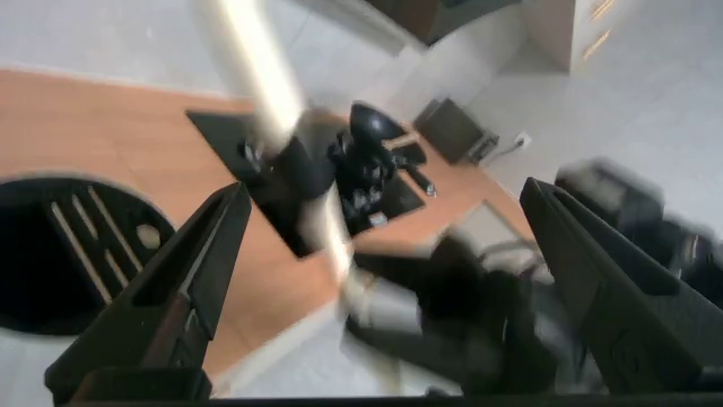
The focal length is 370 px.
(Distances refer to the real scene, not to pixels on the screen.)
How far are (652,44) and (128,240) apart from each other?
167.8 centimetres

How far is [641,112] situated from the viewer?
4.285 feet

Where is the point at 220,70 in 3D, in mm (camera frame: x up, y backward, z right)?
(327, -873, -332)

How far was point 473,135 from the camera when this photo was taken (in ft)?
4.715

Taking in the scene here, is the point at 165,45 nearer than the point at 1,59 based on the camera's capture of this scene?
No

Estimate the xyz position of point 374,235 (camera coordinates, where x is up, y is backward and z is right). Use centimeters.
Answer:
(-6.5, -86.3, 3.4)

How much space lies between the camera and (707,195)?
1.198m

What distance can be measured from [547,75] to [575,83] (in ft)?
0.361

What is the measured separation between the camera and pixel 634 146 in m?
1.320

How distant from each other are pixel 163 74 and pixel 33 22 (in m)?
0.242

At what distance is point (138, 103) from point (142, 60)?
9.8cm

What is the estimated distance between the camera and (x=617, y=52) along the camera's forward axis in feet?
4.362

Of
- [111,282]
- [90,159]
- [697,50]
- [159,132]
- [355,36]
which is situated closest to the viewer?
[111,282]

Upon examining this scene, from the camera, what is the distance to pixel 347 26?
861mm

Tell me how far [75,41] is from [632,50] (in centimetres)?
164.8

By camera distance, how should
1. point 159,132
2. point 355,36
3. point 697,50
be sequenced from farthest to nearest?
1. point 697,50
2. point 355,36
3. point 159,132

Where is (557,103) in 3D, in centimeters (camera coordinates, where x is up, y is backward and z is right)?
(41.6, -145.2, 78.7)

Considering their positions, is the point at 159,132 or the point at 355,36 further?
the point at 355,36

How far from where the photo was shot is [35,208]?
0.242 meters

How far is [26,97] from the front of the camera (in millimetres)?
539

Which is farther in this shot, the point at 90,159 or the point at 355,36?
the point at 355,36

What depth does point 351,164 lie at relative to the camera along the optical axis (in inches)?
36.83

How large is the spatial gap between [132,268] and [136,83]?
0.641 m
